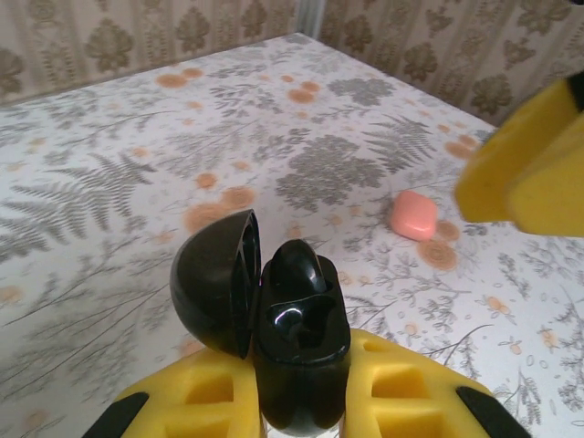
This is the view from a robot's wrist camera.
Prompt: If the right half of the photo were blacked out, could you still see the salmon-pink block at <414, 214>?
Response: no

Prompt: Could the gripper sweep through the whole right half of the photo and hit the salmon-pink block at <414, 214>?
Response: yes

